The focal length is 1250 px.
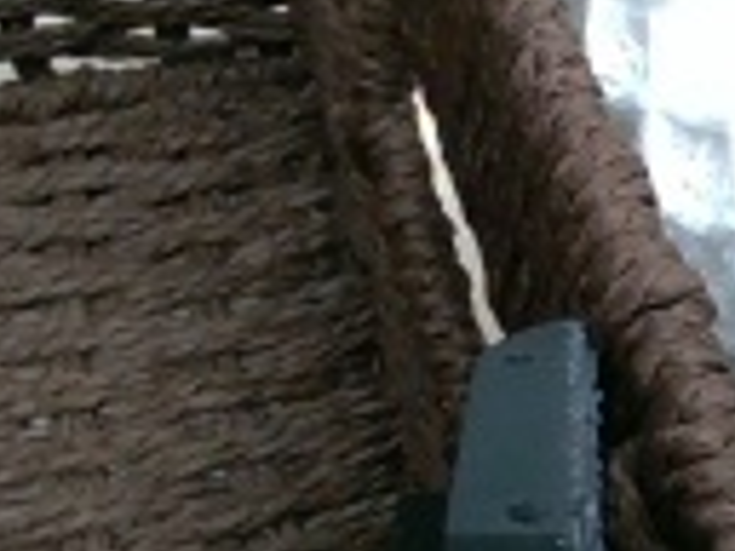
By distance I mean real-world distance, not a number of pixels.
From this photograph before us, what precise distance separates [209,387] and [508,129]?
11.2cm

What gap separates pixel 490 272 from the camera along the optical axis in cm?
16.2

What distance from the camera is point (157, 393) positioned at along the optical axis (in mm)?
234

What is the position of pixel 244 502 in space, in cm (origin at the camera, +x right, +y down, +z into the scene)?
(-2.0, 3.9, 22.1)

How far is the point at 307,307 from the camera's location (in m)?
0.243

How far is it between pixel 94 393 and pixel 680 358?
15.6cm

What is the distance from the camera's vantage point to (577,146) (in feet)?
0.390

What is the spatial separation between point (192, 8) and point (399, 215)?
9.1 centimetres

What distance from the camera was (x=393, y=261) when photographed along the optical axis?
0.205 meters

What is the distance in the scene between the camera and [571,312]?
0.387 ft

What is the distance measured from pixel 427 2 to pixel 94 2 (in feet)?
0.375

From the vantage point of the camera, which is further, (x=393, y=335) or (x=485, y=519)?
(x=393, y=335)

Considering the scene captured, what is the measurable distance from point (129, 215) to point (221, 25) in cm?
4.7

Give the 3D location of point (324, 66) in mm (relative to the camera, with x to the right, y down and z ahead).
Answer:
(-7, -40, 249)

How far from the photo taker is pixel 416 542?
0.084m

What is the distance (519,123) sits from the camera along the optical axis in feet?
0.428

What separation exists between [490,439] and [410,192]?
11.6 centimetres

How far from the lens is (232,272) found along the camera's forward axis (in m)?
0.248

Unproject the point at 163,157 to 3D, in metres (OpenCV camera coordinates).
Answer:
(-0.039, -0.023, 0.264)
